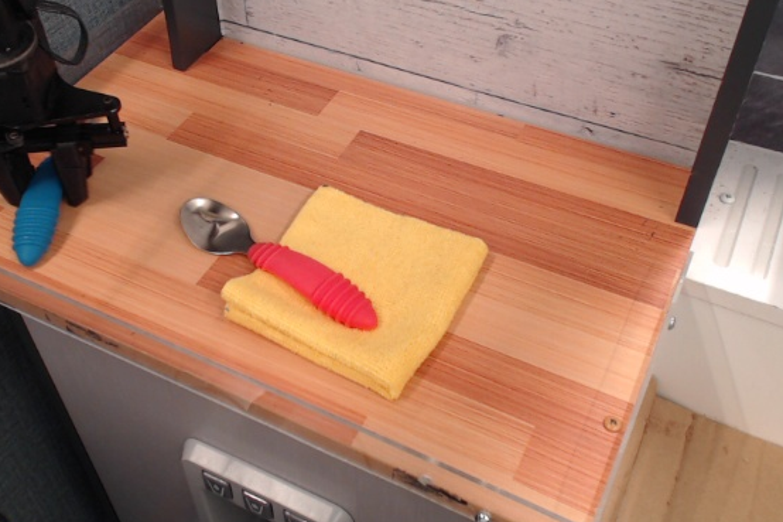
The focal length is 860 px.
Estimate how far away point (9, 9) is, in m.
0.41
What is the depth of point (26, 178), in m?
0.51
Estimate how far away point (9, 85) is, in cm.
43.3
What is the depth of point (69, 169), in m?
0.48
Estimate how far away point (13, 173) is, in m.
0.48
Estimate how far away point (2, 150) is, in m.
0.47
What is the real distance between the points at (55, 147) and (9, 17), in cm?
8.2
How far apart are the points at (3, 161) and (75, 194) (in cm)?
4.4
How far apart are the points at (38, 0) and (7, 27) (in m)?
0.03
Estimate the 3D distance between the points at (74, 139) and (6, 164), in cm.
4.3
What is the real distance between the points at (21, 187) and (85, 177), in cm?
4.3
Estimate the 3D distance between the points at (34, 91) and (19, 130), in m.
0.03
